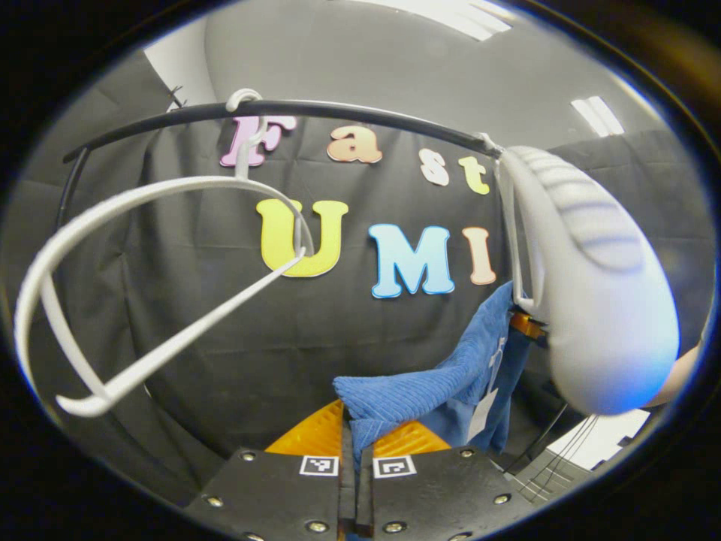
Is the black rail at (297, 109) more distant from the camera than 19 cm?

No

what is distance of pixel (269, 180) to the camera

79.5 cm

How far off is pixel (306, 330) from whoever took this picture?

75.1 cm

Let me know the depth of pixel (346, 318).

79.6 cm

